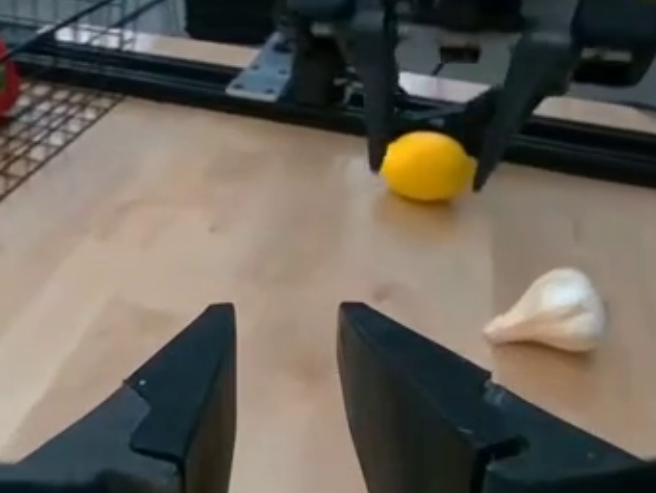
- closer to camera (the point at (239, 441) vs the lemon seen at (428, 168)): The point at (239, 441).
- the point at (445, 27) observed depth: 345 mm.
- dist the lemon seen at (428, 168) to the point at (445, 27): 164 mm.
